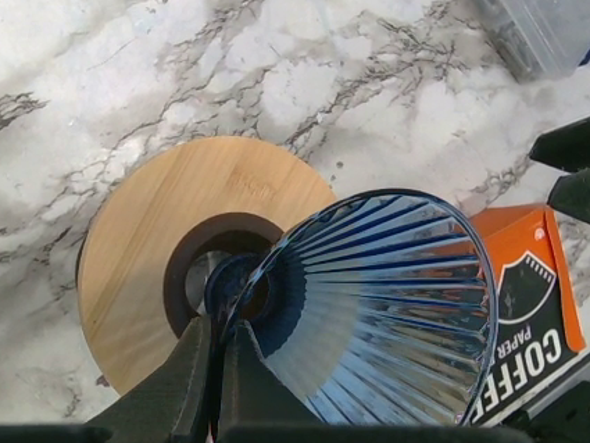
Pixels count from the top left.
the spot at <550, 138> depth from viewpoint: 29.2 cm
the spot at <211, 150> depth from viewpoint: 21.0 cm
the spot at <429, 361> depth from viewpoint: 17.4 cm
the spot at <574, 333> depth from viewpoint: 46.4 cm
